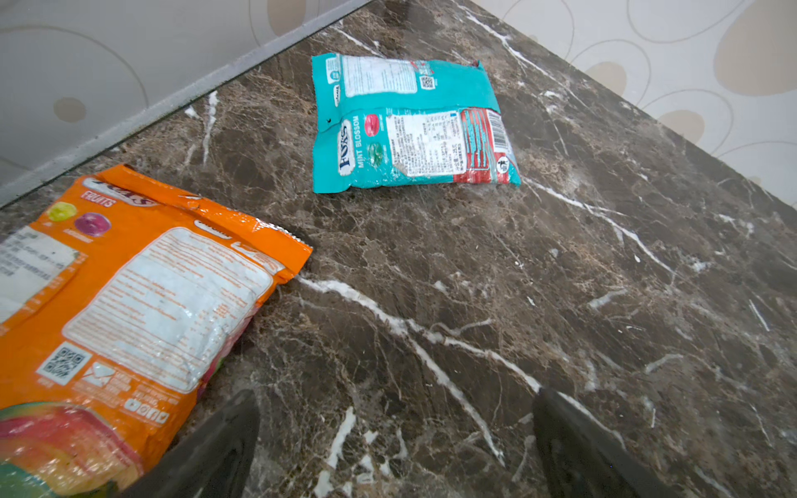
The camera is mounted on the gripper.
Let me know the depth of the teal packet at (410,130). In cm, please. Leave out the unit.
21.6
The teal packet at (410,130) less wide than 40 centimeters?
Yep
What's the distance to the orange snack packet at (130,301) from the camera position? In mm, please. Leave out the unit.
124
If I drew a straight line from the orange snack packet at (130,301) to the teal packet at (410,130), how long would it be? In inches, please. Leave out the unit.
7.6
